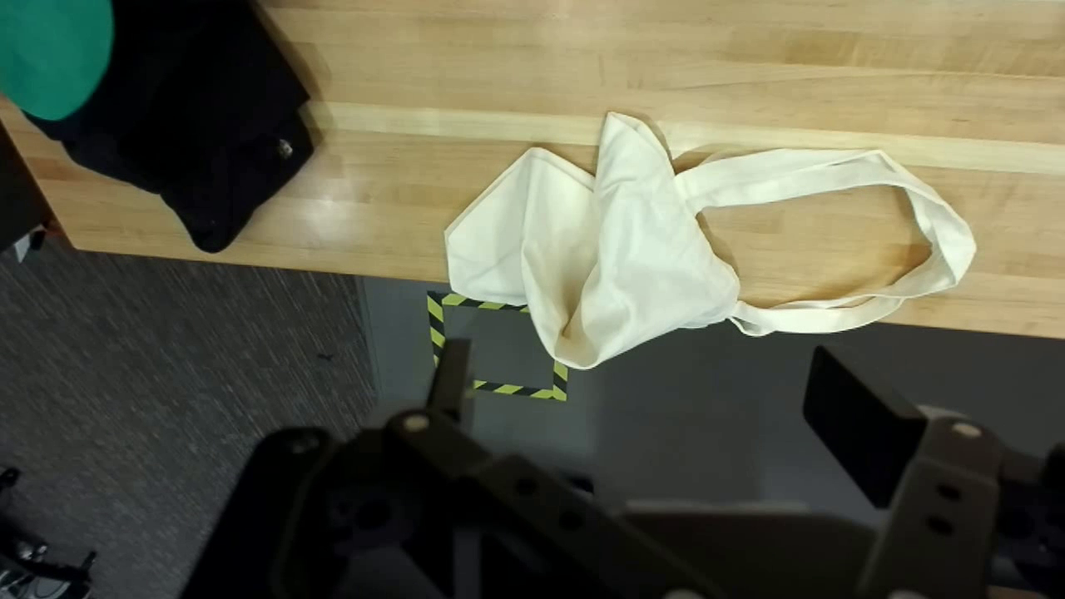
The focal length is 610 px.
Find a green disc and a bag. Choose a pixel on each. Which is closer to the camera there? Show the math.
Green disc: at (54, 54), depth ≈ 39.7 cm
Bag: at (645, 250), depth ≈ 54.1 cm
Compare the depths: 39.7 < 54.1
Closer to the camera: green disc
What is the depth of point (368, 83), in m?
0.541
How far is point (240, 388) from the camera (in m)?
2.562
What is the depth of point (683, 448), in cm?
220.3
